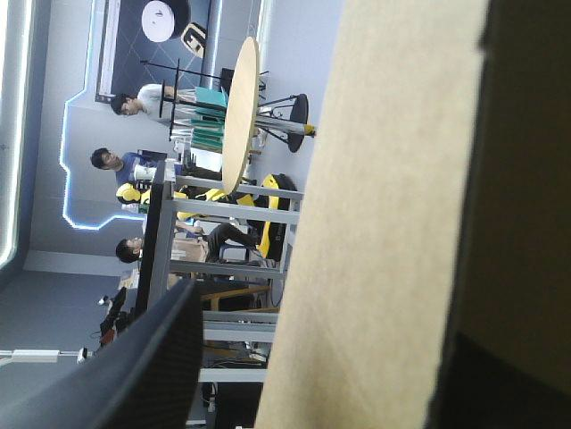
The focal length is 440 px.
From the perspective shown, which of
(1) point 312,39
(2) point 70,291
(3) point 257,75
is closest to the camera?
(3) point 257,75

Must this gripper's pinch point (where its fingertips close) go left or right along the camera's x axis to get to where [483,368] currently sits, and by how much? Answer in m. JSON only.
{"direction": "right", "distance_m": 0.031}

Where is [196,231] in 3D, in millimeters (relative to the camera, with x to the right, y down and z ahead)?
(-960, 433, 4990)

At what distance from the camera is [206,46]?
17.830 feet

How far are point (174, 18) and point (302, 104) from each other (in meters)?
2.700

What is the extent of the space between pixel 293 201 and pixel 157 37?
3.187 m

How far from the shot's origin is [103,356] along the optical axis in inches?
3.12

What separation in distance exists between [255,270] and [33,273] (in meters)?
3.293

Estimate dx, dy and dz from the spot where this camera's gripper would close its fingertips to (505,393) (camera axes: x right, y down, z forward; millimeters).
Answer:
(31, -2, -54)

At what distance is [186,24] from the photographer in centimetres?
543.7

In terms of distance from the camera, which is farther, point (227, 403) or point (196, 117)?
point (196, 117)

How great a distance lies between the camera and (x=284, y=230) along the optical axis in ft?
12.284

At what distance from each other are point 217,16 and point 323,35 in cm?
243.0

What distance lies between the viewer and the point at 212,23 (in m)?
5.393

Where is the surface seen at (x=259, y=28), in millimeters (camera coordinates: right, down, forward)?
(-263, -1927, 5190)

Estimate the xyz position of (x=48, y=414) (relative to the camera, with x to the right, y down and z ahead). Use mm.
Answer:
(-32, 30, 61)

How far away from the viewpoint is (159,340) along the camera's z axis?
0.085m

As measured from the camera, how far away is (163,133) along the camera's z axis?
18.333 ft

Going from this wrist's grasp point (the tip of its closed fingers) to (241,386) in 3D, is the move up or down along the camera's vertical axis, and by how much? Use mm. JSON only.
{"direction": "down", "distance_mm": 1025}

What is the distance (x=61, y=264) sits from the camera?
5469mm

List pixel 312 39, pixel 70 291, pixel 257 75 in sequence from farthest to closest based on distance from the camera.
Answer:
pixel 70 291
pixel 312 39
pixel 257 75

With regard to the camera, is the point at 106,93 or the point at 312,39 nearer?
the point at 312,39

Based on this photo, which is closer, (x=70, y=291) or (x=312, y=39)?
(x=312, y=39)

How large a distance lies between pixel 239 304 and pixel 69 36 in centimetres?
379.5

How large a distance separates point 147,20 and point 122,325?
4.116m

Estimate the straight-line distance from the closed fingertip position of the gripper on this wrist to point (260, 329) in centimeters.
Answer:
224.8

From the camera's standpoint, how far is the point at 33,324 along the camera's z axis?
429.4 cm
